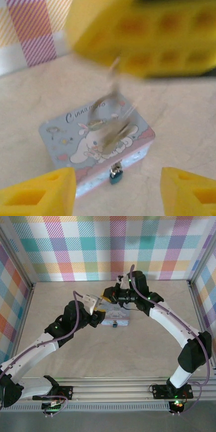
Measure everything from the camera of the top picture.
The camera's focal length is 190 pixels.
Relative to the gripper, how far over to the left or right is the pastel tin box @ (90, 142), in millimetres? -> 43 mm left
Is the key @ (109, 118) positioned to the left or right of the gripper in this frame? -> Left
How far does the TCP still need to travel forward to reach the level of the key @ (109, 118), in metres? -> ~0.241 m
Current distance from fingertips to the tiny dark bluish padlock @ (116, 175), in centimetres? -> ~25.8 cm
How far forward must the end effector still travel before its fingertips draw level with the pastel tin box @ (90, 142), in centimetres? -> ~19.5 cm
